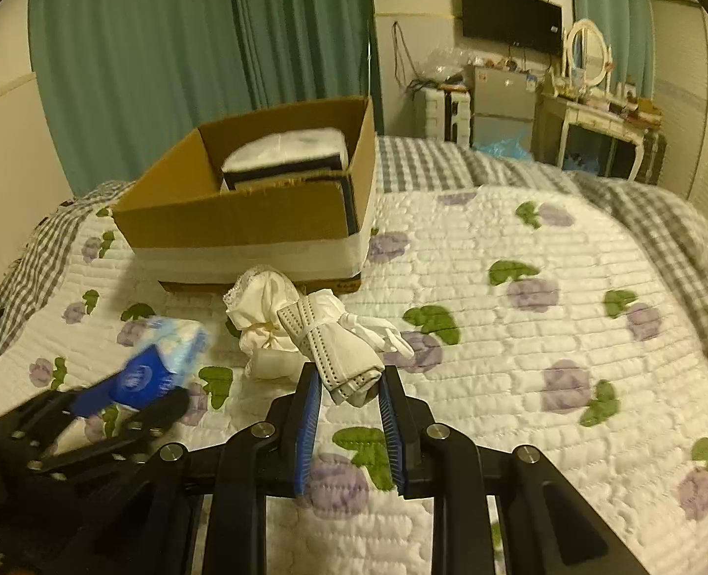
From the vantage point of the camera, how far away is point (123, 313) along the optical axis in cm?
26.7

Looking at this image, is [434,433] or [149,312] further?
[149,312]

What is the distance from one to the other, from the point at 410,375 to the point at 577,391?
119 mm

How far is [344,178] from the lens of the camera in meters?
0.171

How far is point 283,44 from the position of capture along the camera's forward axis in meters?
1.492

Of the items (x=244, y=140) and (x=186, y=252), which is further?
(x=244, y=140)

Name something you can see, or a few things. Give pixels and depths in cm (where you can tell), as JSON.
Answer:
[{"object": "box", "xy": [251, 209], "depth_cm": 18.3}, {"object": "mirror", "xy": [588, 49]}, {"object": "white pack", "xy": [296, 153], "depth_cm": 17.3}, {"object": "crumpled white garment", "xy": [264, 308], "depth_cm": 20.4}, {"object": "grey checked sheet", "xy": [669, 209]}]

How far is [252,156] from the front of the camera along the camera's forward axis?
17.5 centimetres

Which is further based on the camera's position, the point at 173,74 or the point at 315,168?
the point at 173,74

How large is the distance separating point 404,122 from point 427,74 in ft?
1.475

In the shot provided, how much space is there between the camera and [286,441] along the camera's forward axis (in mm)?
69

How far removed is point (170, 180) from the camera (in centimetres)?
26.8

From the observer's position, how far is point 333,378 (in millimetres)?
107

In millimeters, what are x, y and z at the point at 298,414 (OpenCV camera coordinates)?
(-16, 36, 80)

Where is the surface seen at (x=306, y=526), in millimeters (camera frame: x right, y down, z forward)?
(-26, 133, 129)

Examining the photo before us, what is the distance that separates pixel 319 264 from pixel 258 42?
2105mm

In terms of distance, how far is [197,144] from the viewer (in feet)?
1.003

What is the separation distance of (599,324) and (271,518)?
268mm
